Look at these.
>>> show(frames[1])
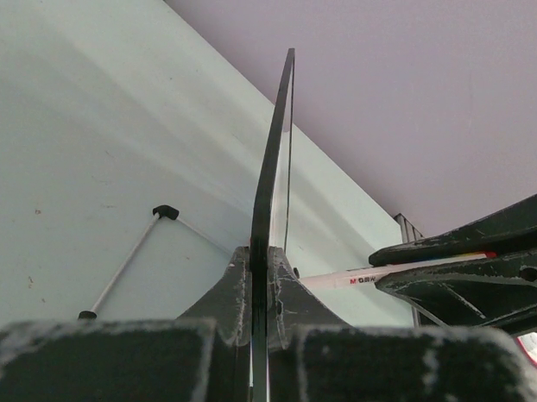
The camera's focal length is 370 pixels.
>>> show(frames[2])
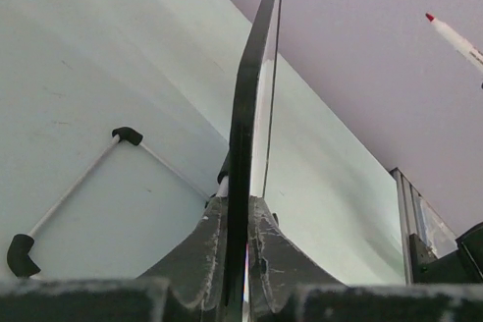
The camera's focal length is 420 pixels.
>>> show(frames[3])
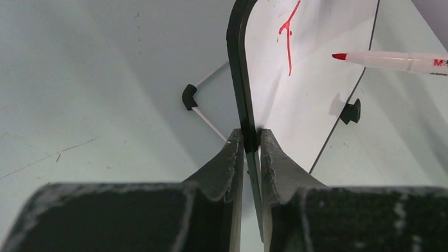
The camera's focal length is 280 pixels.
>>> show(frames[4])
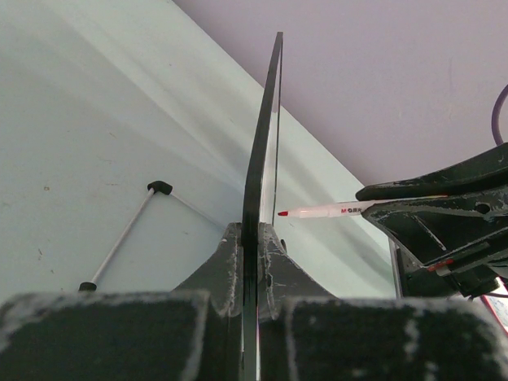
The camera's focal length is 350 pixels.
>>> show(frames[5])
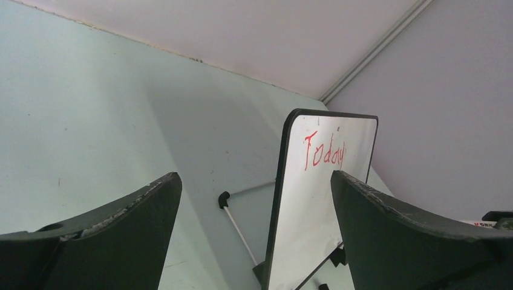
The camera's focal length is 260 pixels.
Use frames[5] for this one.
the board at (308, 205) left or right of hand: right
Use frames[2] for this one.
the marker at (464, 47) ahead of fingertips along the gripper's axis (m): 0.18
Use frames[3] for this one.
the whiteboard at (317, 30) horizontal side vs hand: right
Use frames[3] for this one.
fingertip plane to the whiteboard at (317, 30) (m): 0.07
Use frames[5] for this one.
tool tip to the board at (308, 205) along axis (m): 0.05
